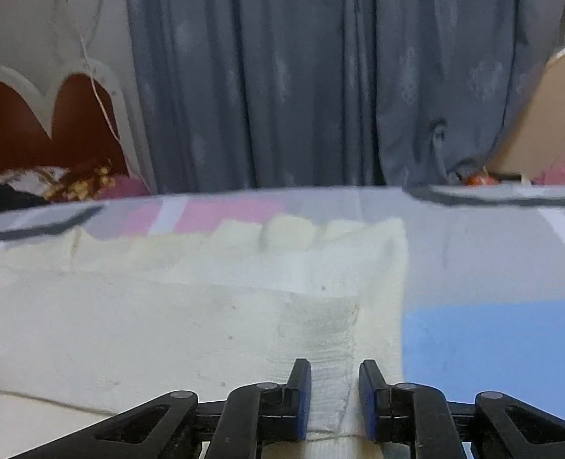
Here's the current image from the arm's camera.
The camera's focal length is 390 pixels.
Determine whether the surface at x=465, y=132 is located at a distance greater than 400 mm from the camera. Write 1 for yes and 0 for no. 1
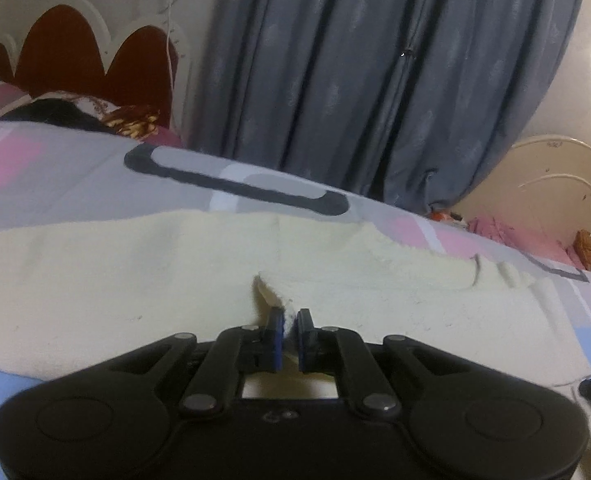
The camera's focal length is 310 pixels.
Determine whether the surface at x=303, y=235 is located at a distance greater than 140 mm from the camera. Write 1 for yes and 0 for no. 1
